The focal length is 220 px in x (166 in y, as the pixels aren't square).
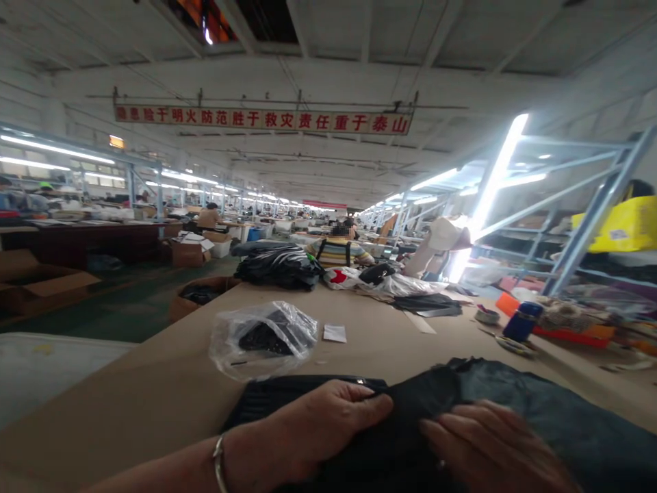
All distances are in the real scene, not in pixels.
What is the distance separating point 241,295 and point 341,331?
1.522ft

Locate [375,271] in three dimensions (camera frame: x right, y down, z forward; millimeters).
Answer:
(248, 186, 1198)

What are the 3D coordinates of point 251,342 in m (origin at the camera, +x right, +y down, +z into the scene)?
(-0.225, 0.368, 0.592)

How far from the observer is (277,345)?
0.597 meters

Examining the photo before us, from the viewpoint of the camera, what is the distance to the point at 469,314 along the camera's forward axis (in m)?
1.077

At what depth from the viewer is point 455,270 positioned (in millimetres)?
1397

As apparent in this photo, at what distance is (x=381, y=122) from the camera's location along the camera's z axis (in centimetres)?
605.8

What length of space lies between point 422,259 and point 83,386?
153.0cm

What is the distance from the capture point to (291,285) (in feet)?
3.400

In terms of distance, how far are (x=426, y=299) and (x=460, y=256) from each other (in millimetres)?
423

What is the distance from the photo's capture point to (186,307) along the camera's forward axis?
1047 mm

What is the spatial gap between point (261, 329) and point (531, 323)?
103.1 cm

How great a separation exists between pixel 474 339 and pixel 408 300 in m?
0.331

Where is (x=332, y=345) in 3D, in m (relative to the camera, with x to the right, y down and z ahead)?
(0.006, 0.402, 0.648)

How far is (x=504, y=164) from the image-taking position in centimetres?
124.4

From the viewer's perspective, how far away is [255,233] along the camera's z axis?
723.2 cm

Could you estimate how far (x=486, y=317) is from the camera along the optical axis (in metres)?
1.015
